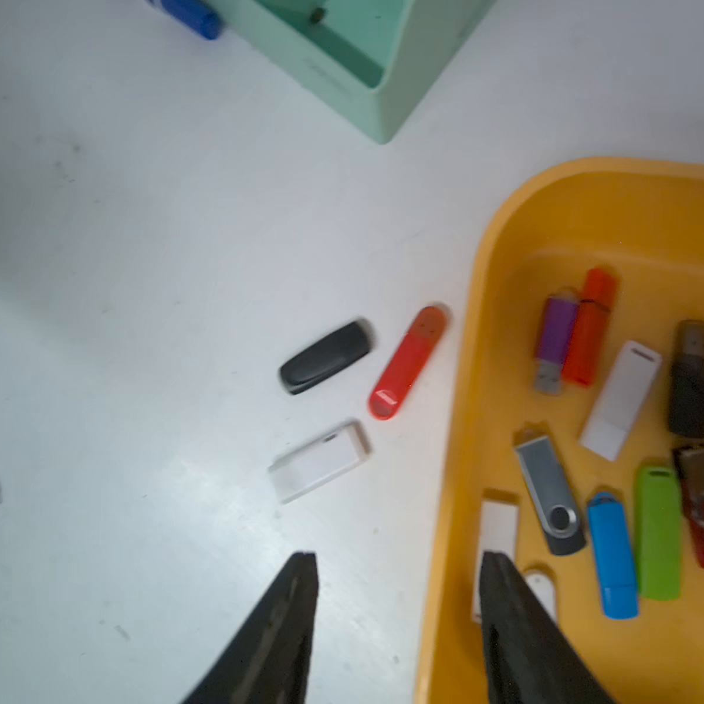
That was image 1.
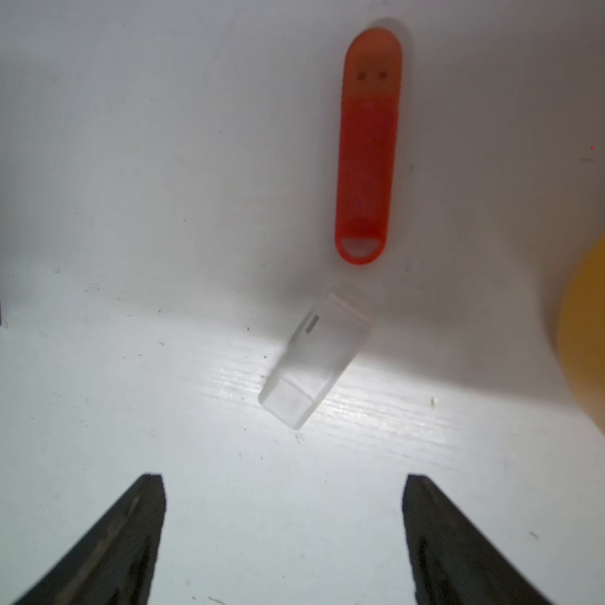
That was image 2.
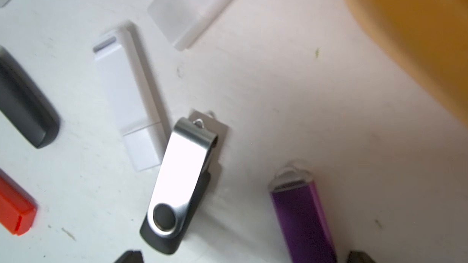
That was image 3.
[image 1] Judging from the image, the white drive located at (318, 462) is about 5.4 cm long.
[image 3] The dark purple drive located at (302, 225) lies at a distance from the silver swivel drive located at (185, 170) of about 4.8 cm.
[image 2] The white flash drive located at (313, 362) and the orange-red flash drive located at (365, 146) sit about 7.1 cm from each other.
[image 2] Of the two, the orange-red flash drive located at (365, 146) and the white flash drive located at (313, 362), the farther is the white flash drive.
